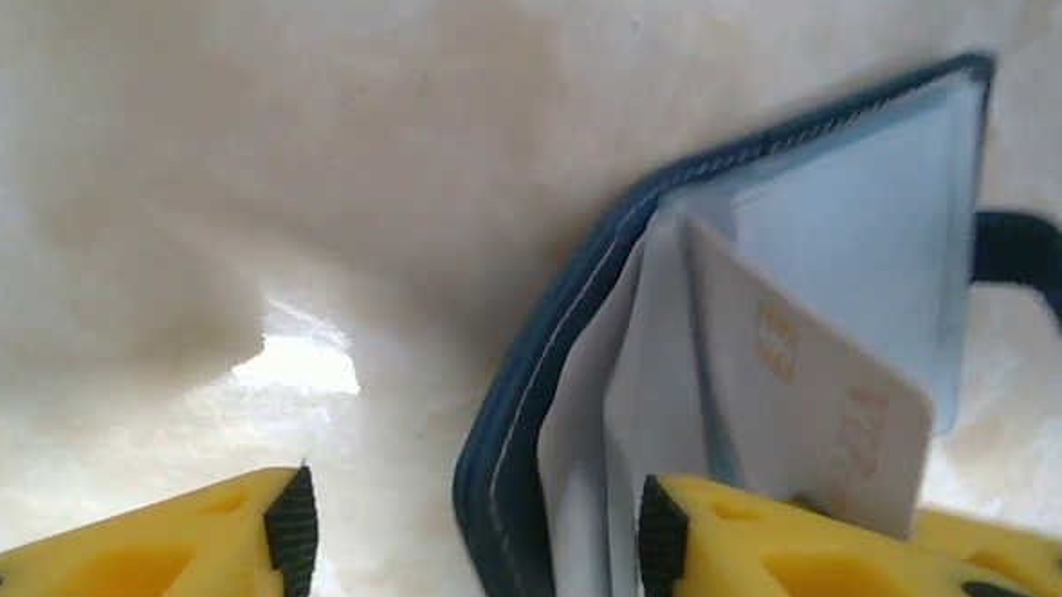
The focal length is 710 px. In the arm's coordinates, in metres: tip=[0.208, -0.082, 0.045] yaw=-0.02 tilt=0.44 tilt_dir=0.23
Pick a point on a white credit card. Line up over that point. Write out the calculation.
White credit card: pixel (823, 426)
Going straight down, the gripper lands at: (394, 380)
Error right in the image ~ 0.052 m
Error up in the image ~ 0.004 m
Image right, in the arm's axes = (cos(yaw), sin(yaw)) = (cos(-0.02), sin(-0.02)) = (1.000, -0.020)
Image up, in the arm's axes = (-sin(yaw), cos(yaw)) = (0.020, 1.000)
Move = error right * image right + error up * image up = 0.052 * (1.000, -0.020) + 0.004 * (0.020, 1.000) = (0.052, 0.003) m
New position = tip + move = (0.208, -0.082) + (0.052, 0.003) = (0.260, -0.079) m
Distance to move = sqrt(0.052**2 + 0.003**2) = 0.052 m
Lined up before moving (within 0.02 m)? 0.052 >= 0.02, so no
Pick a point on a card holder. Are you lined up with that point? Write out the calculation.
Card holder: pixel (498, 493)
Going straight down, the gripper lands at: (394, 380)
Error right in the image ~ 0.017 m
Error up in the image ~ -0.025 m
Image right, in the arm's axes = (cos(yaw), sin(yaw)) = (cos(-0.02), sin(-0.02)) = (1.000, -0.020)
Image up, in the arm's axes = (-sin(yaw), cos(yaw)) = (0.020, 1.000)
Move = error right * image right + error up * image up = 0.017 * (1.000, -0.020) + (-0.025) * (0.020, 1.000) = (0.017, -0.025) m
New position = tip + move = (0.208, -0.082) + (0.017, -0.025) = (0.225, -0.107) m
Distance to move = sqrt(0.017**2 + (-0.025)**2) = 0.030 m
Lined up (within 0.02 m)? 0.030 >= 0.02, so no
